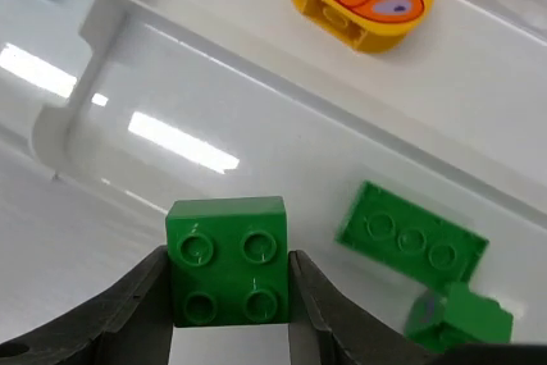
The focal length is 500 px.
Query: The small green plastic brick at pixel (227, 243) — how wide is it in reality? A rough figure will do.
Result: 30 mm.
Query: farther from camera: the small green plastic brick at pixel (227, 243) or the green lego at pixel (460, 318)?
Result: The green lego.
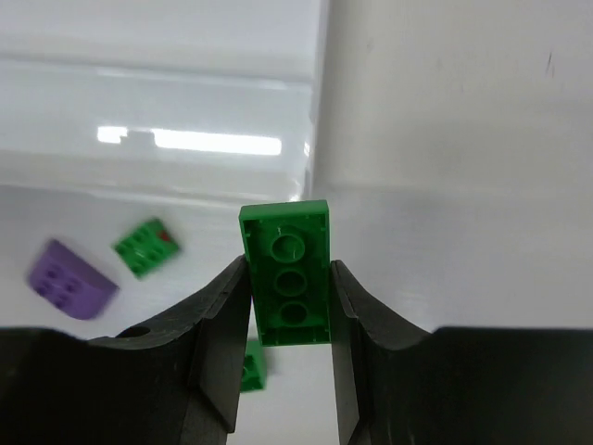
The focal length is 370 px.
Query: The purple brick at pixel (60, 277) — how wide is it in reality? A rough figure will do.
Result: 35 mm.
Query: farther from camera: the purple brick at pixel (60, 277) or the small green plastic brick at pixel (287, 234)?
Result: The purple brick.
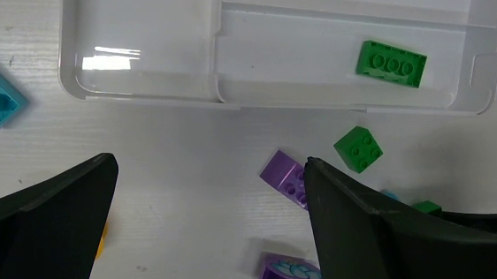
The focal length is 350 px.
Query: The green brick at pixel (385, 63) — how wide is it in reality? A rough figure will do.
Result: 32 mm.
